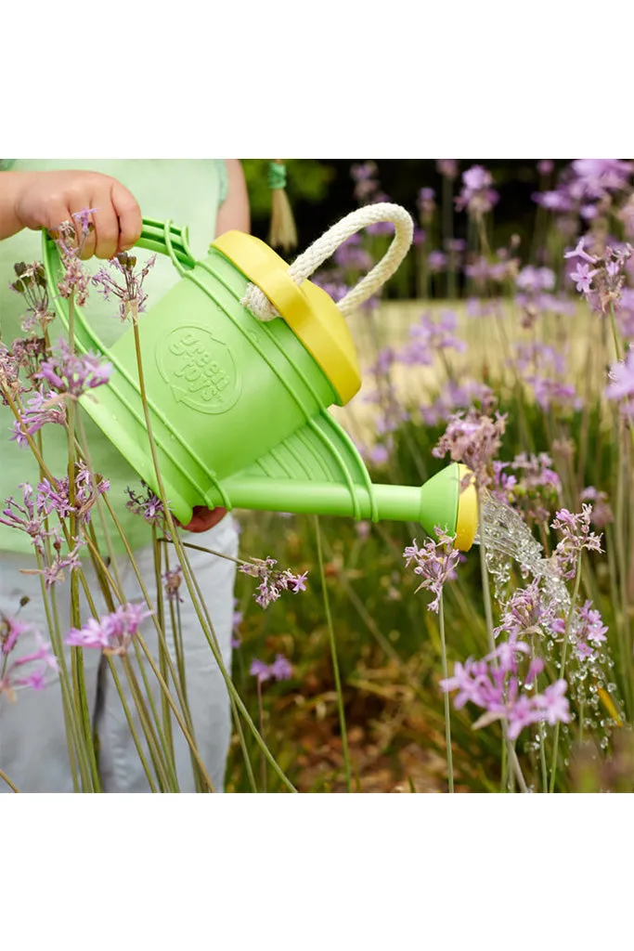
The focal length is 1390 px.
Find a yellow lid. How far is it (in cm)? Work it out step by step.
Location: (299, 309)
Opposite edges: (232, 231), (359, 387)
Size in the image = sqrt((359 - 232)**2 + (387 - 231)**2) = 201 px
Actual size ~ 10.3 cm
Distance = focal length * actual size / size in the image = 1390 * 10.3 / 201 = 71.2 cm
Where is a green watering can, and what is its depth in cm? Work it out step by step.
Location: (256, 383)
Opposite edges: (44, 238), (470, 546)
Size in the image = sqrt((470 - 44)**2 + (546 - 238)**2) = 526 px
Actual size ~ 27.2 cm
Distance = focal length * actual size / size in the image = 1390 * 27.2 / 526 = 71.9 cm
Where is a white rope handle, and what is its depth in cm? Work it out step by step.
Location: (331, 245)
Opposite edges: (250, 310), (411, 221)
Size in the image = sqrt((411 - 250)**2 + (310 - 221)**2) = 184 px
Actual size ~ 9.4 cm
Distance = focal length * actual size / size in the image = 1390 * 9.4 / 184 = 71.0 cm
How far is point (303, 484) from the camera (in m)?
0.739
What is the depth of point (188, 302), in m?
0.723
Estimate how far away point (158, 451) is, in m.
0.719
